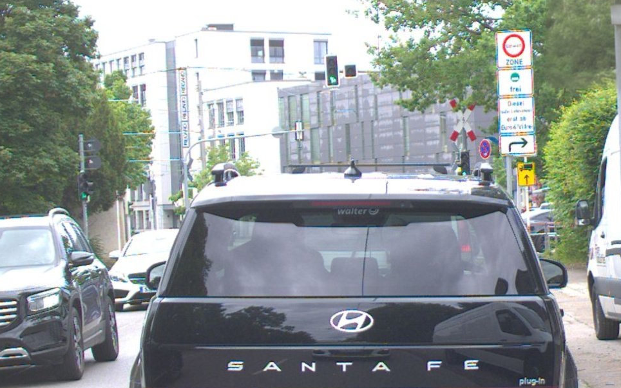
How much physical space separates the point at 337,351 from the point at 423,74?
2096 inches

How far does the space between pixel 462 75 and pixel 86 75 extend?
10999 millimetres

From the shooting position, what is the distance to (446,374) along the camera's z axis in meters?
8.32

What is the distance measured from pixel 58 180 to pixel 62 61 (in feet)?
25.8

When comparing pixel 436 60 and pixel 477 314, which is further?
pixel 436 60

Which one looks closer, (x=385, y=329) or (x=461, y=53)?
(x=385, y=329)

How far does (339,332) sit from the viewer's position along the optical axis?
818 cm

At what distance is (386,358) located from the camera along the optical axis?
26.5 ft

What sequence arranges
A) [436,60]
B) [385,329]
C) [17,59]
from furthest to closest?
[436,60], [17,59], [385,329]

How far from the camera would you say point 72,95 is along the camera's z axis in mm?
58988

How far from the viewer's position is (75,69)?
56.8 m

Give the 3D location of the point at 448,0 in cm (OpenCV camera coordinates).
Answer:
(381, -530, 6081)

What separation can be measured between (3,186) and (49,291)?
3863cm

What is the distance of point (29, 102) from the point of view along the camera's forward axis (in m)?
56.8

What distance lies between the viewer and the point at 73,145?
2283 inches

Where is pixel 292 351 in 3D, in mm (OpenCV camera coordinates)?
(-70, 590, 8337)

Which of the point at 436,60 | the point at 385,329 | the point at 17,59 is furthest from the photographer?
the point at 436,60

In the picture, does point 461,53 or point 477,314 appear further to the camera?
point 461,53

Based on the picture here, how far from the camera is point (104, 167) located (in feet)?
218

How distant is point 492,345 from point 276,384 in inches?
33.1

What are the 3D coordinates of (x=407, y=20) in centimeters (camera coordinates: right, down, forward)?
(260, -464, 5936)

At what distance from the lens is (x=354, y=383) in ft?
26.7

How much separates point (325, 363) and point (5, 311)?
513 inches
